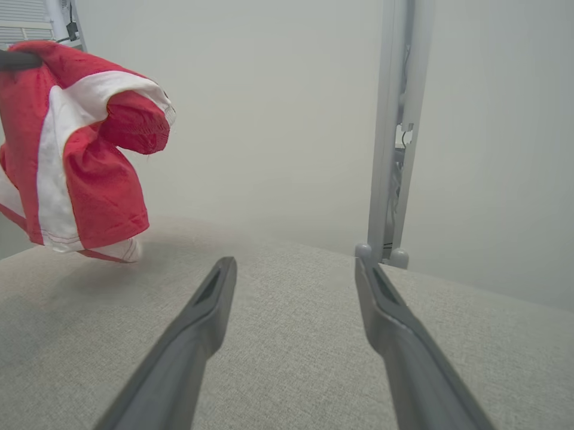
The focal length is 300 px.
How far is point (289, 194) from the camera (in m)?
0.71
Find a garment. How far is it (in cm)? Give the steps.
Location: (83, 108)
Opposite edges: (49, 246), (95, 56)
Size in the image = √((95 - 49)² + (246 - 56)²) = 195 px
Real size ≈ 17.0 cm
Distance from the camera = focal length · real size / size in the image = 300 · 17.0 / 195 = 26.2 cm
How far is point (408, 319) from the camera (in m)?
0.08
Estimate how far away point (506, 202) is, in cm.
49.1
